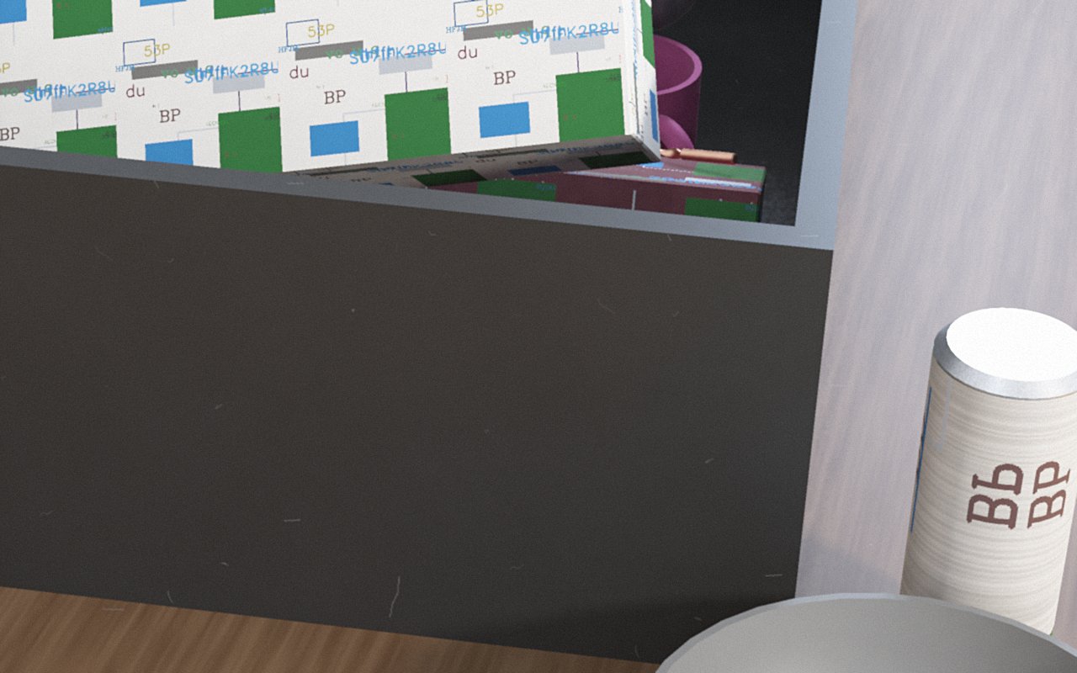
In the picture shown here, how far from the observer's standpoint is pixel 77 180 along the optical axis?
0.883m

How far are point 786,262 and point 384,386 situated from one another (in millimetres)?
142

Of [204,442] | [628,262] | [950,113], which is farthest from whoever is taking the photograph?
[950,113]

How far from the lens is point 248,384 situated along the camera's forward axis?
91.4 centimetres

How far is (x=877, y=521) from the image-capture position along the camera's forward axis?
3.381 feet

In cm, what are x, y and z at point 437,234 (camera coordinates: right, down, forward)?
(-3.2, -3.3, 87.5)

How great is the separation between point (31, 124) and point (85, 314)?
0.501 ft

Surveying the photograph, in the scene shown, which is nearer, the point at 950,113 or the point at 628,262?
the point at 628,262

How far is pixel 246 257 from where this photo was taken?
889 millimetres

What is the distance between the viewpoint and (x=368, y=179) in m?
1.033

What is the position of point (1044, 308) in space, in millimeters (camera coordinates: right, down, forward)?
(217, -12, 1173)

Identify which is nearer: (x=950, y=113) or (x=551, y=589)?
(x=551, y=589)

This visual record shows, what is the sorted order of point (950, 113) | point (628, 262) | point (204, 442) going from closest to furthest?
point (628, 262) < point (204, 442) < point (950, 113)

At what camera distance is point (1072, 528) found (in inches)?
40.62

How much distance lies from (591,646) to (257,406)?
0.473 feet

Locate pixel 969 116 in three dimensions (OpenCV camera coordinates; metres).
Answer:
(0.209, -0.107, 1.330)

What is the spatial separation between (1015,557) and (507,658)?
0.589 feet

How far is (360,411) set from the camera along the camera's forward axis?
2.998 ft

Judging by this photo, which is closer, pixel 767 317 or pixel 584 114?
pixel 767 317

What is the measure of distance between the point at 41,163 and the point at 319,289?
3.87 inches

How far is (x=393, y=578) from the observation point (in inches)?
37.29

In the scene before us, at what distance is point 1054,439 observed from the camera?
2.869ft

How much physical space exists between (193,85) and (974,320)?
0.313 metres
